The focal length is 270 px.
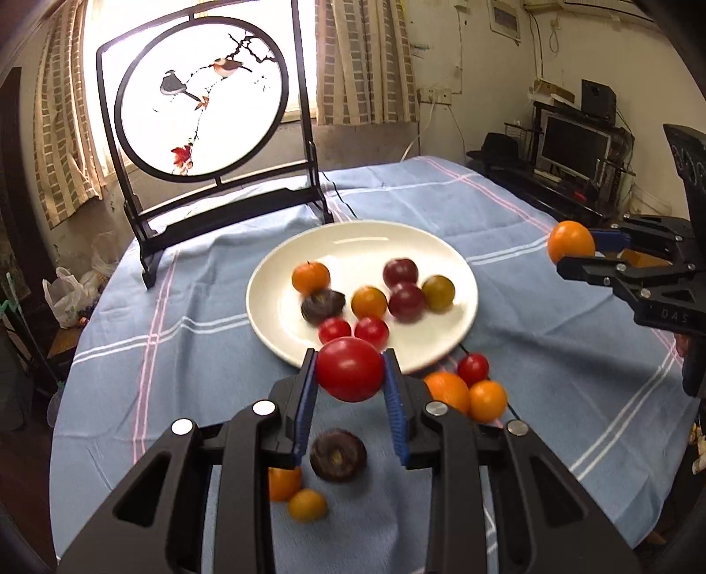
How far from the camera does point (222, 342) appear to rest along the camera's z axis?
0.274m

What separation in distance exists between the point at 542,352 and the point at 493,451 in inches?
8.99

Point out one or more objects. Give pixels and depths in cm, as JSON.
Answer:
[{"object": "round white plate", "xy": [353, 238], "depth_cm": 38.3}, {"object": "smooth round red fruit", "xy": [349, 374], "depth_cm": 10.2}]

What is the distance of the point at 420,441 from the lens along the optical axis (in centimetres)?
6.8

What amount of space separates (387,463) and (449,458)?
0.145m

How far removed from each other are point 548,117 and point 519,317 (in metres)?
1.507

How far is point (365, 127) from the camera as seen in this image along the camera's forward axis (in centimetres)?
103.9

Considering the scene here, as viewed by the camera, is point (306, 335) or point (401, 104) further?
point (401, 104)

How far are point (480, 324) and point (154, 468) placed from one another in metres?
0.289

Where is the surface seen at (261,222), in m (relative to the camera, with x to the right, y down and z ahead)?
(-0.170, -0.133, 0.497)

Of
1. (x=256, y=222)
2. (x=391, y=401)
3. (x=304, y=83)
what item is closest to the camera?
(x=391, y=401)

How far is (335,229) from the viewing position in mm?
383

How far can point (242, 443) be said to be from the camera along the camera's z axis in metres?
0.061

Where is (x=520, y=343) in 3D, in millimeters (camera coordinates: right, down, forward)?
(177, 55, 237)

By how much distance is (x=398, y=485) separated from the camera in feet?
0.516

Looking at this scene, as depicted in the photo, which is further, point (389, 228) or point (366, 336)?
point (389, 228)

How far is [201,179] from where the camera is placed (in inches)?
14.90

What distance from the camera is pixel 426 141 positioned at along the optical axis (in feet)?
3.693
